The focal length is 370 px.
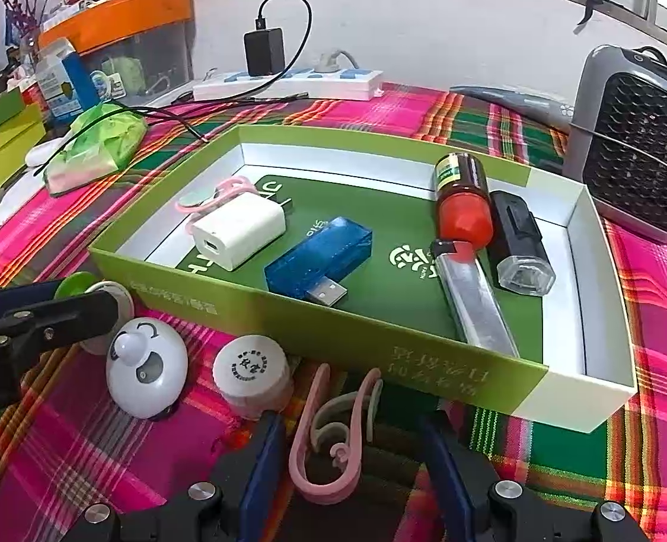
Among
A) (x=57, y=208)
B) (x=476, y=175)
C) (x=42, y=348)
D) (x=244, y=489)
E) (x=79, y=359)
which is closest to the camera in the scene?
(x=244, y=489)

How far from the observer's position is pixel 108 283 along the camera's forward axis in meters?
0.15

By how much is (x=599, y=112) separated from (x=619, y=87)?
26 mm

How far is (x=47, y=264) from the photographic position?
0.21 m

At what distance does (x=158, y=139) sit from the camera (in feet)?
1.17

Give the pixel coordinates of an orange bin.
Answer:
[115,19]

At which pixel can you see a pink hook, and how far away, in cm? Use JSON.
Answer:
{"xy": [338, 451], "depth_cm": 9.9}

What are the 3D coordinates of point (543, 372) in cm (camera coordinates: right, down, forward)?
(6.5, 2.9, 9.6)

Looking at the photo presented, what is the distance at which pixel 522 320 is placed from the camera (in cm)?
15.0

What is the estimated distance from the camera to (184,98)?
1.624 ft

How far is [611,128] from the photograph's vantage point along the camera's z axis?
17.5 centimetres

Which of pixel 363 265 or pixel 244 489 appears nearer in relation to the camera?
pixel 244 489

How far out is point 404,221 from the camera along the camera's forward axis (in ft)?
0.67

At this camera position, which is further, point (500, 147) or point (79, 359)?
point (500, 147)

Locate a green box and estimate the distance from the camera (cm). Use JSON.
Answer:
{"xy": [329, 339], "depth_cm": 12.4}

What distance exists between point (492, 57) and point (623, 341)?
1.809 ft

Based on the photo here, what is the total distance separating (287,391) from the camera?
12.3 centimetres

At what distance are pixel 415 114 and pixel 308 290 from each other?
0.29 meters

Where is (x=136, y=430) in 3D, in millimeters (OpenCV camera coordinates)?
(-80, 60, 120)

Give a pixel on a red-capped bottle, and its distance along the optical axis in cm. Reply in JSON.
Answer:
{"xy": [463, 197], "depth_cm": 17.4}

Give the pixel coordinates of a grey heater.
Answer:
(644, 144)

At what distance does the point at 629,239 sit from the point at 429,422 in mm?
218

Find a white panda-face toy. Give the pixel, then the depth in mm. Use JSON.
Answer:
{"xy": [147, 368], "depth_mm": 120}
